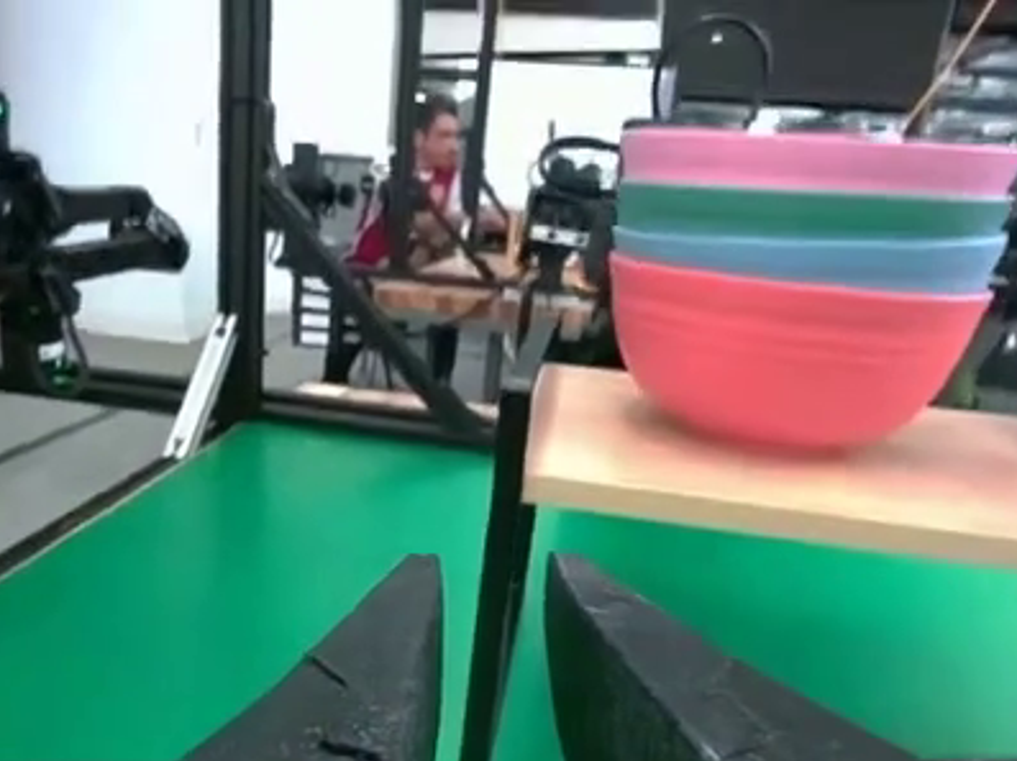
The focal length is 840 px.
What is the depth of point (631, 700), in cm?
7.7
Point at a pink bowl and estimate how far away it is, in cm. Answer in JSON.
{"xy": [677, 155], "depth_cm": 30.2}
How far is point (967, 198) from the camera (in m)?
0.28
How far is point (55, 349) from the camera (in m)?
0.87
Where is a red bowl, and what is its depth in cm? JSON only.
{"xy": [790, 367], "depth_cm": 29.1}
